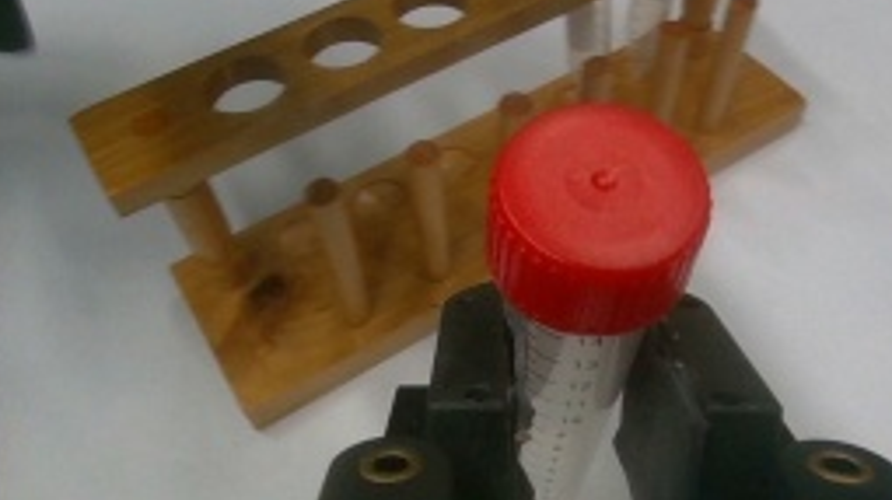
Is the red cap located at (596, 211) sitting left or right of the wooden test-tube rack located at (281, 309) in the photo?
Right

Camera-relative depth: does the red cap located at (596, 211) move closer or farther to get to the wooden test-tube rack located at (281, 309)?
Farther

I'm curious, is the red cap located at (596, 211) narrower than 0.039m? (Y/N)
Y

